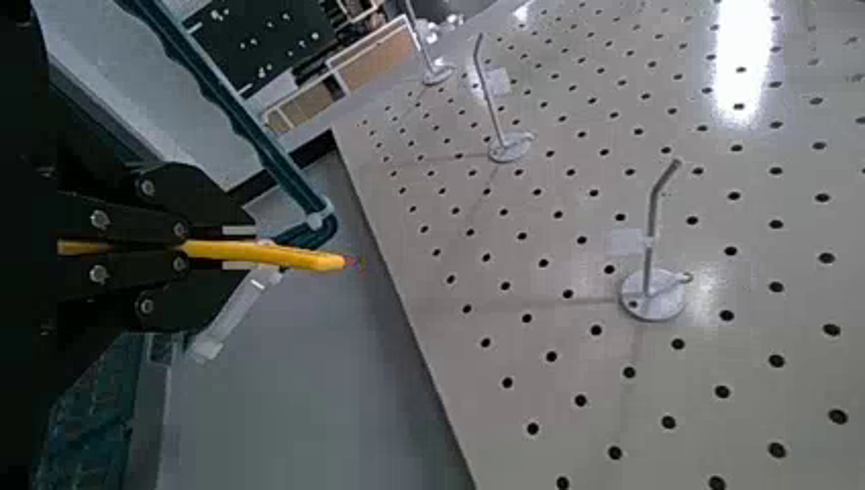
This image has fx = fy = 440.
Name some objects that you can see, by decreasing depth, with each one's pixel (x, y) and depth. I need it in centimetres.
1. white metal hook stand: [433, 74]; 48.6 cm
2. white metal hook stand: [506, 148]; 36.4 cm
3. white metal hook stand: [653, 295]; 24.2 cm

